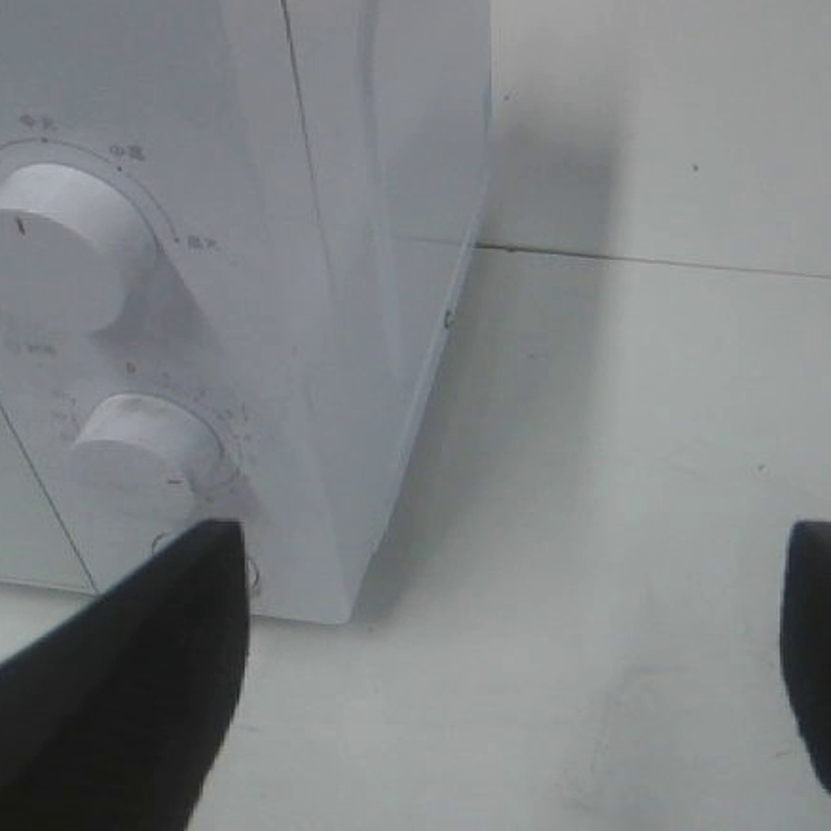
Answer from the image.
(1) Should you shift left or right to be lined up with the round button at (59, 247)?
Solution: Left
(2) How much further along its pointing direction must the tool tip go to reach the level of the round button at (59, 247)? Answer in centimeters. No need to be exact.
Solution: 10 cm
